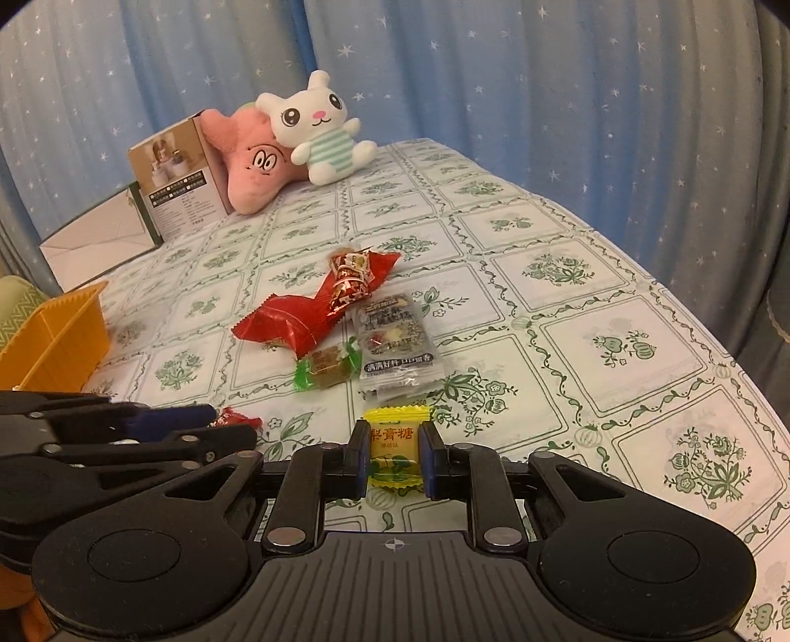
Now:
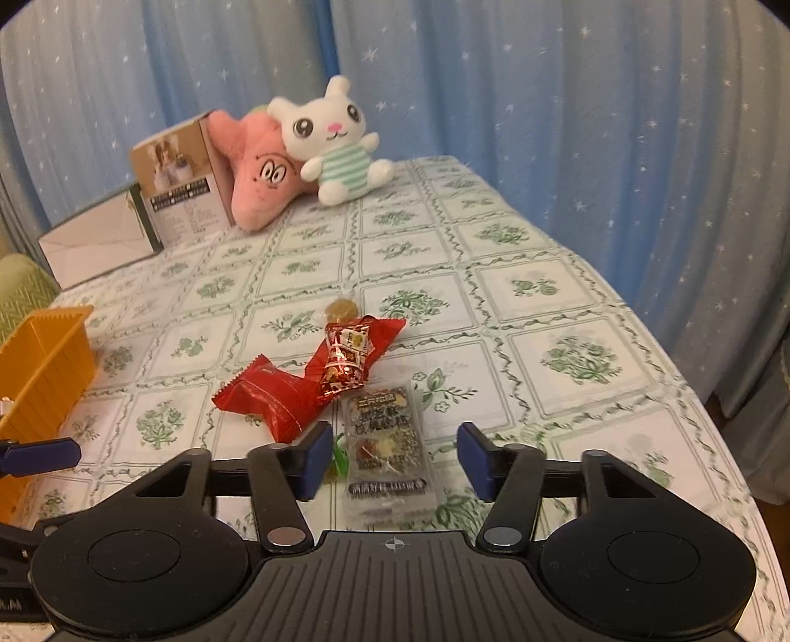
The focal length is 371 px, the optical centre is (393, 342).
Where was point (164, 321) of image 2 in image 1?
[174, 293]
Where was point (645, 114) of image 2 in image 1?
[607, 84]
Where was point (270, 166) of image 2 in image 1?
[262, 155]
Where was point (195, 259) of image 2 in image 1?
[197, 243]
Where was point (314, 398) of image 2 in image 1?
[325, 314]
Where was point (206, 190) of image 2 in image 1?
[202, 183]
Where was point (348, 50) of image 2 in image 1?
[325, 48]
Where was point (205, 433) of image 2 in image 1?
[224, 366]
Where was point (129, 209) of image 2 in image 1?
[129, 206]
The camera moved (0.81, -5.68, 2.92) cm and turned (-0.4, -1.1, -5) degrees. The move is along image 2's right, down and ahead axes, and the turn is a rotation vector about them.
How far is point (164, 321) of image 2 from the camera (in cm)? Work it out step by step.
Match in image 1: (174, 293)
Lens distortion: too large to triangulate
Depth ≈ 33.7 cm
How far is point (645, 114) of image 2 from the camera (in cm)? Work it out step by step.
Match in image 1: (607, 84)
Lens distortion: too large to triangulate
Depth ≈ 51.4 cm
